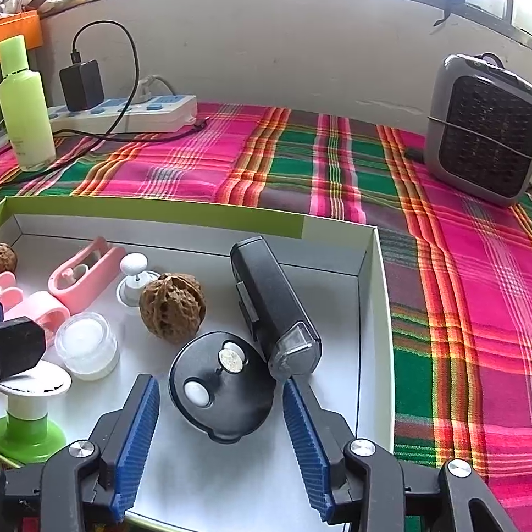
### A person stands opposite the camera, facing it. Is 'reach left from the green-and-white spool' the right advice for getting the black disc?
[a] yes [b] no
a

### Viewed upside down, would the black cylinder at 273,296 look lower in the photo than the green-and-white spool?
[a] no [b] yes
b

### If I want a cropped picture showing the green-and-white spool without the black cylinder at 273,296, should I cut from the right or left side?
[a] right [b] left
a

